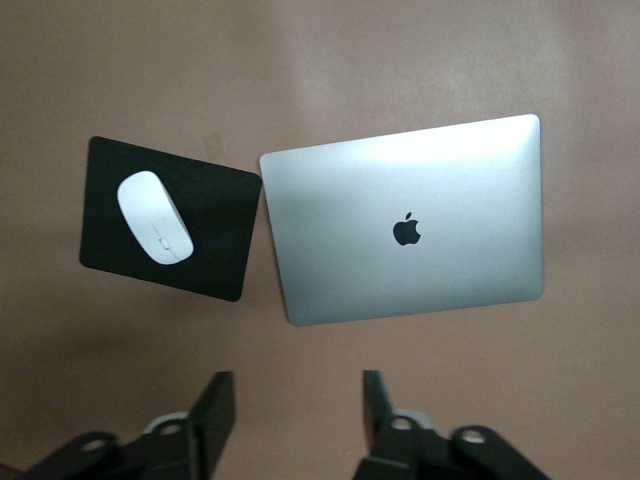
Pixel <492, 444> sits 10.2 cm from the camera.
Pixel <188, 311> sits 49.0 cm from the camera.
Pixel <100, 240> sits 47.1 cm from the camera.
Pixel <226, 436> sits 14.3 cm from the camera.
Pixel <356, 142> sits 42.1 cm from the camera.
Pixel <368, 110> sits 41.8 cm from the camera.
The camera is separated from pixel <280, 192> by 43.8 cm.
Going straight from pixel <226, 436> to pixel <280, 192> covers 32.3 cm.
